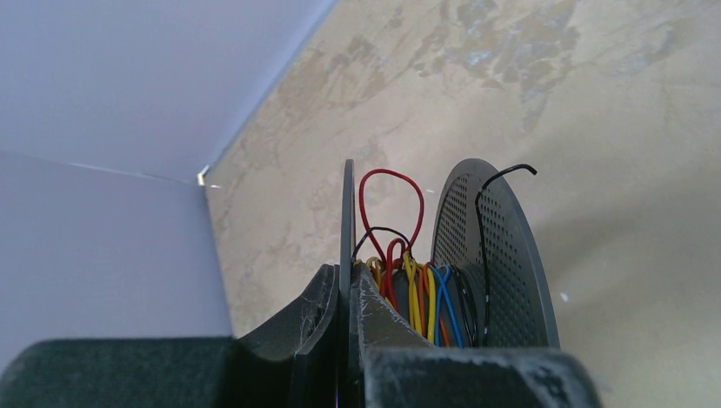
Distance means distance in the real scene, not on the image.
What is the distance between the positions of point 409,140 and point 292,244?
0.230 meters

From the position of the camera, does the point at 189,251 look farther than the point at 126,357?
Yes

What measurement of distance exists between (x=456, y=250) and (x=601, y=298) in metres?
0.157

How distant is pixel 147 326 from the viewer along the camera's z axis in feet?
1.897

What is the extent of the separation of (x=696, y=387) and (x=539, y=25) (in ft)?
0.975

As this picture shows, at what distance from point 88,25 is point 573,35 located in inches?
22.15

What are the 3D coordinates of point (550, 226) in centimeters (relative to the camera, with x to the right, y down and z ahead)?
(15.6, 1.9, 30.2)

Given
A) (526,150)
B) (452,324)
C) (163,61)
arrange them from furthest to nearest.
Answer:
(163,61)
(526,150)
(452,324)

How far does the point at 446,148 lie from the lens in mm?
379

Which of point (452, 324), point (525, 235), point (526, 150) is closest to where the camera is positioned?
point (525, 235)

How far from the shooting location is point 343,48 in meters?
0.509

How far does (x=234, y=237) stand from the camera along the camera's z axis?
0.642 m

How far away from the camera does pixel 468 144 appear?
1.190 feet

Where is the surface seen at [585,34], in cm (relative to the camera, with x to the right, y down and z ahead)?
(18.5, -13.9, 30.1)

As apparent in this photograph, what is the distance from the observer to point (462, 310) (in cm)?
16.7

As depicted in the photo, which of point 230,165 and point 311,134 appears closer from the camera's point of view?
point 311,134

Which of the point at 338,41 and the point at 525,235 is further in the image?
the point at 338,41

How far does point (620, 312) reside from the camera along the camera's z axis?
262mm

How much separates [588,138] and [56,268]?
0.688 metres

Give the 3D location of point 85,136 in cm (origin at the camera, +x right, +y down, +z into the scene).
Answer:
(-45.1, -11.1, 61.6)

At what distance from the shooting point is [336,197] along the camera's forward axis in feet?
1.581

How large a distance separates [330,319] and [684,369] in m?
0.275

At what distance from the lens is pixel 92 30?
1.608 ft
